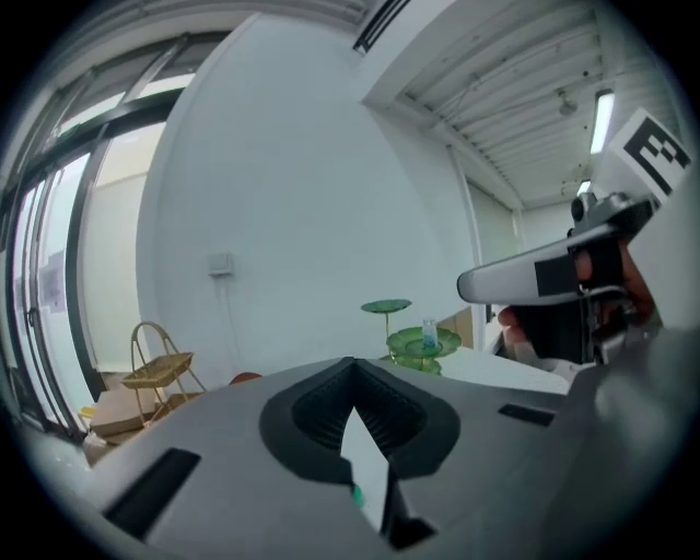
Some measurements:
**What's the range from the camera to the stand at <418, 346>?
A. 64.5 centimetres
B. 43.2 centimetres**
B

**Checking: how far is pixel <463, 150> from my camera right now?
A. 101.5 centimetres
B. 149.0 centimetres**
B

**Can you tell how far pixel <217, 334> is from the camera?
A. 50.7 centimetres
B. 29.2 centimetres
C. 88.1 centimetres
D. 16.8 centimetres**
A

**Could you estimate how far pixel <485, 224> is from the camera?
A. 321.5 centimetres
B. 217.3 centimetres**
B

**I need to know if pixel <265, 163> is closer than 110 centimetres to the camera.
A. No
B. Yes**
B

